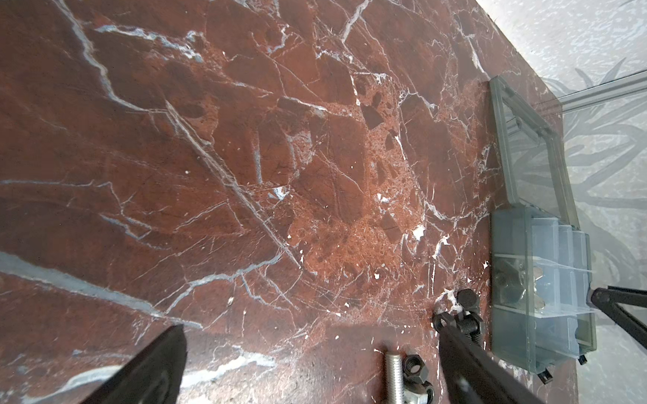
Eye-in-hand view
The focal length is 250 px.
- I'd like to know how much farther pixel (197, 2) is than pixel (170, 387) from where the camera is. (in inches)
- 3.2 inches
- Would pixel (543, 245) be farther from the viewpoint than pixel (171, 338)? True or false?
- true
- Measure how far the lid @ (528, 157) and pixel (301, 121) are from each other. (in inches)
- 19.6 inches
- Length of the straight line joining pixel (171, 338) and pixel (170, 387)? (in inches)
- 0.6 inches
- Would the lid @ (528, 157) be more than 10 inches from the camera in this shot? True or false?
- true
- Judging from the image, how far is pixel (42, 226) from pixel (543, 245)? (in inches)
- 20.3 inches
